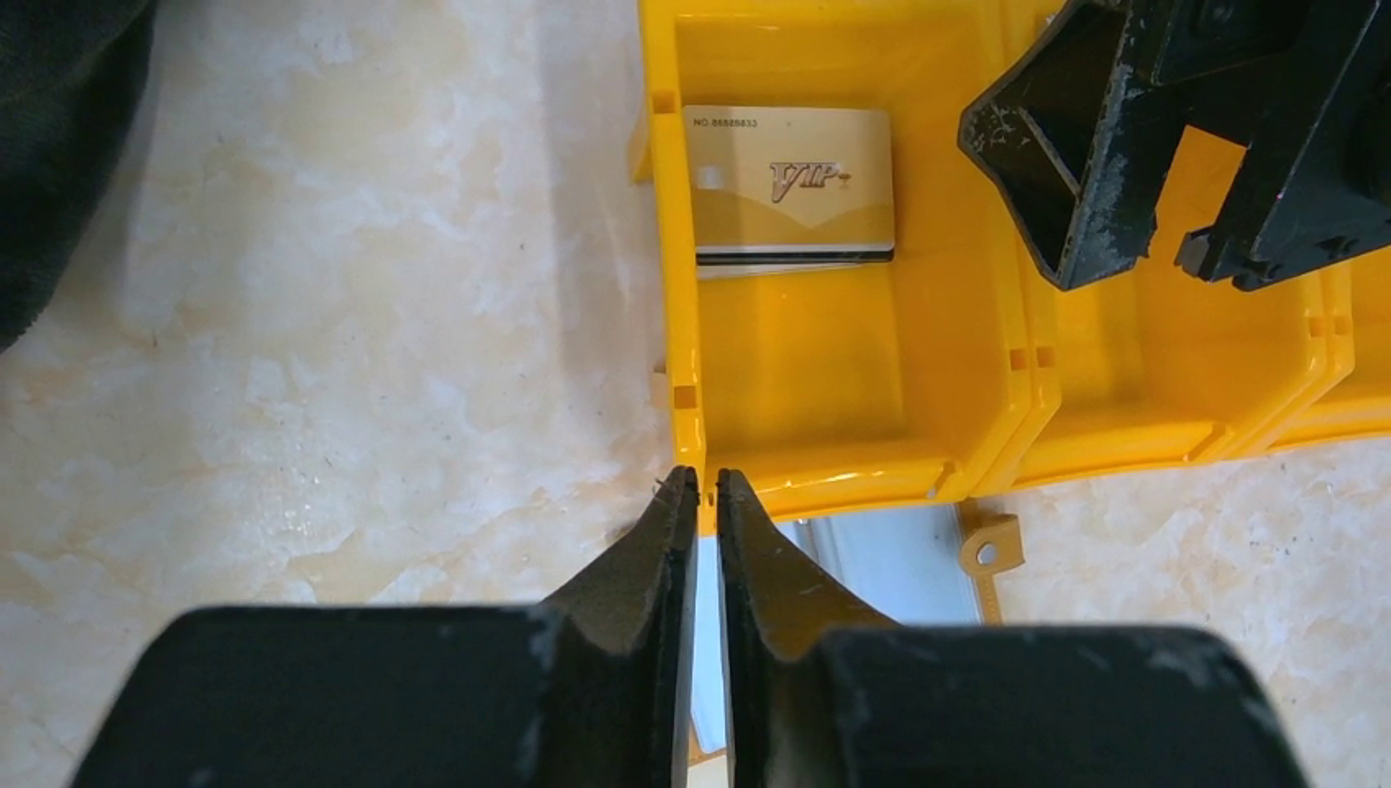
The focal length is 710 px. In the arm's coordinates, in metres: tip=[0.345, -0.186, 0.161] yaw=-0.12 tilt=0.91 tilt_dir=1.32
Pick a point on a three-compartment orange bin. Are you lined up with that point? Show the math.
Three-compartment orange bin: pixel (914, 378)
Spot straight below the gripper: (650, 452)
Gap right in the image ~ 0.110 m
Gap up in the image ~ 0.030 m
Image right, in the arm's axes = (cos(yaw), sin(yaw)) = (cos(-0.12), sin(-0.12)) = (0.993, -0.120)
Image up, in the arm's axes = (-sin(yaw), cos(yaw)) = (0.120, 0.993)
Move = gap right * image right + gap up * image up = 0.110 * (0.993, -0.120) + 0.030 * (0.120, 0.993) = (0.113, 0.017) m
Goal = tip + move = (0.345, -0.186) + (0.113, 0.017) = (0.458, -0.169) m
Distance to move = sqrt(0.113**2 + 0.017**2) = 0.114 m
Lined up (within 0.02 m)? 0.114 >= 0.02, so no
